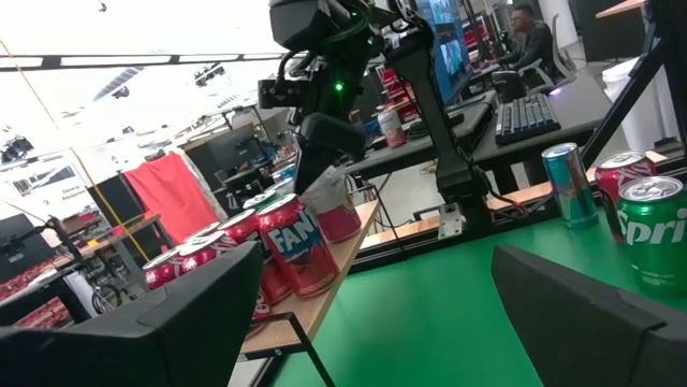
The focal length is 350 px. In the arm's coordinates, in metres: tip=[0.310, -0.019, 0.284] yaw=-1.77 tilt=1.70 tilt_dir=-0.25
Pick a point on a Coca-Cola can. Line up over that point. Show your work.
Coca-Cola can: at (163, 268)
Spot straight below the gripper: below the picture
Gap right in the picture ≈ -0.255 m
Gap up in the picture ≈ 0.272 m
Picture right, in the arm's axes = (cos(yaw), sin(yaw)) = (cos(-1.77), sin(-1.77)) = (-0.198, -0.980)
Picture up, in the arm's axes = (-sin(yaw), cos(yaw)) = (0.980, -0.198)
Move = gap right × picture right + gap up × picture up = -0.255 × (-0.198, -0.980) + 0.272 × (0.980, -0.198) = (0.317, 0.196) m
Goal = tip + move = (0.310, -0.019) + (0.317, 0.196) = (0.627, 0.177) m
Distance to move = √(0.317² + 0.196²) = 0.373 m
Lined up already (within 0.02 m)? 0.373 ≥ 0.02, so no
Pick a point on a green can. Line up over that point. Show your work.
Green can: at (652, 204)
Spot straight below the gripper: below the picture
Gap right in the picture ≈ 0.266 m
Gap up in the picture ≈ 0.247 m
Picture right, in the arm's axes = (cos(yaw), sin(yaw)) = (cos(-1.77), sin(-1.77)) = (-0.198, -0.980)
Picture up, in the arm's axes = (-sin(yaw), cos(yaw)) = (0.980, -0.198)
Move = gap right × picture right + gap up × picture up = 0.266 × (-0.198, -0.980) + 0.247 × (0.980, -0.198) = (0.189, -0.310) m
Goal = tip + move = (0.310, -0.019) + (0.189, -0.310) = (0.499, -0.329) m
Distance to move = √(0.189² + (-0.310)²) = 0.363 m
Lined up already (within 0.02 m)? 0.363 ≥ 0.02, so no
